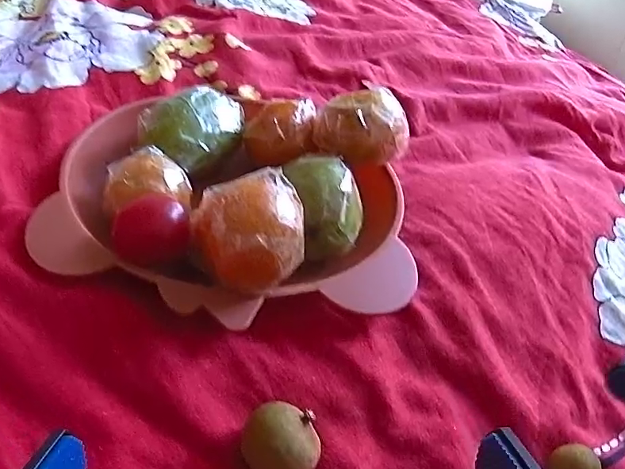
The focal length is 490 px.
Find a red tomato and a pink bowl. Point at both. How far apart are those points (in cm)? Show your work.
Red tomato: pixel (152, 227), depth: about 17.3 cm
Pink bowl: pixel (69, 231), depth: about 18.1 cm
Offset across the image: about 3.7 cm
Depth offset = 18.1 - 17.3 = 0.8 cm
Distance = sqrt(offset across the image^2 + depth offset^2) = sqrt(3.7^2 + 0.8^2) = 3.8 cm
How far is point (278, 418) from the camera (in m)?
0.15
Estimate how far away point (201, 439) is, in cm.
15.7
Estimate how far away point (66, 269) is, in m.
0.17
